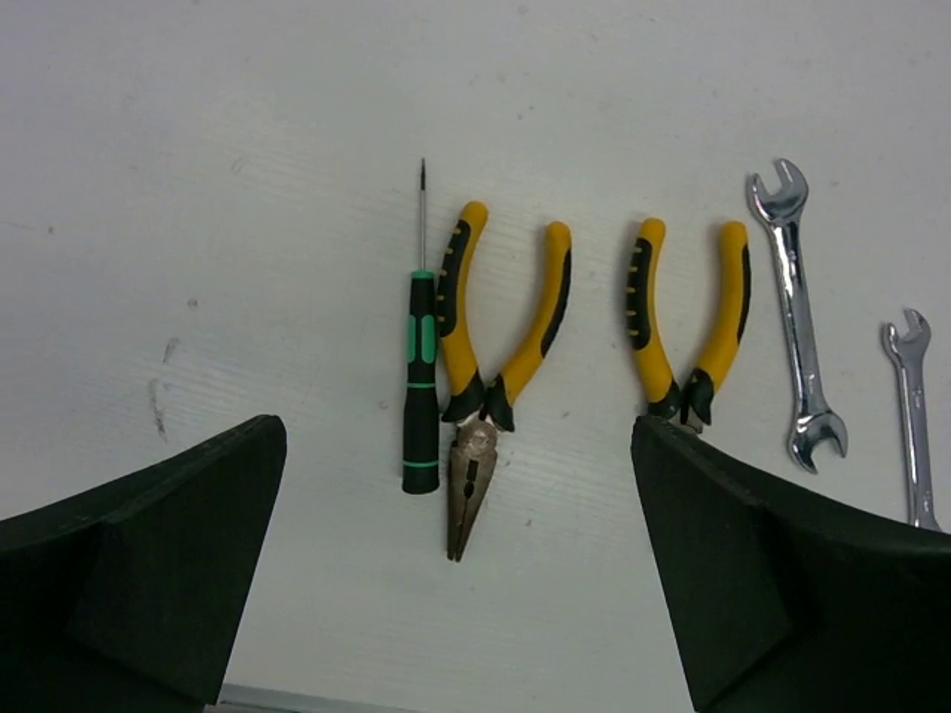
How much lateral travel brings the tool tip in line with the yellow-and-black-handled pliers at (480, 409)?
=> right 0.7 cm
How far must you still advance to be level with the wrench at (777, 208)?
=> about 14.8 cm
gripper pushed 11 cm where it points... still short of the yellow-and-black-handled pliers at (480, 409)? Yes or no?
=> no
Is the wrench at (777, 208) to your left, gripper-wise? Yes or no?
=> no
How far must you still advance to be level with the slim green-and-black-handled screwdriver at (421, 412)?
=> about 6.0 cm
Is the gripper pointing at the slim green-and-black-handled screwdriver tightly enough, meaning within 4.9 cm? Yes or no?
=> no
